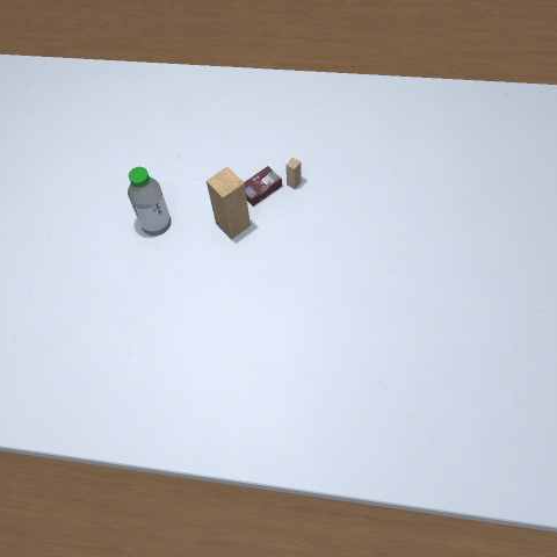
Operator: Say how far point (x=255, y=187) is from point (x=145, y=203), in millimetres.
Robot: 195 mm
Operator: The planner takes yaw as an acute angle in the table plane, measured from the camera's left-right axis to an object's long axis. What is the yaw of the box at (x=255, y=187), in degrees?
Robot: 39°
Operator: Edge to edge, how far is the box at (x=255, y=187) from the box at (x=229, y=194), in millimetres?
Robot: 27 mm
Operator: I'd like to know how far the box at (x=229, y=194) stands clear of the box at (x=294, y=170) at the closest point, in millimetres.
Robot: 98 mm
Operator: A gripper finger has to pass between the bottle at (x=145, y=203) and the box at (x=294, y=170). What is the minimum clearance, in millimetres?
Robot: 206 mm
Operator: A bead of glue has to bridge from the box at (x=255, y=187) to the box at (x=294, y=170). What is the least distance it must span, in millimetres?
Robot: 8 mm
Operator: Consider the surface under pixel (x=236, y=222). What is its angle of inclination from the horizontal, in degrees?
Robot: 90°
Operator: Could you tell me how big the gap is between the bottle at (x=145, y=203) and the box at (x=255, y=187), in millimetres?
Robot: 125 mm
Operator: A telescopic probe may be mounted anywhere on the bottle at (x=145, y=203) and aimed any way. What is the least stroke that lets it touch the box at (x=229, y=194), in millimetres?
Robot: 76 mm
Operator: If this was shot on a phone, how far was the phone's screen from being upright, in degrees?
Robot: 62°
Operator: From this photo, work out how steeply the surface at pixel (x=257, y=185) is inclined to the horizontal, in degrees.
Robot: 0°
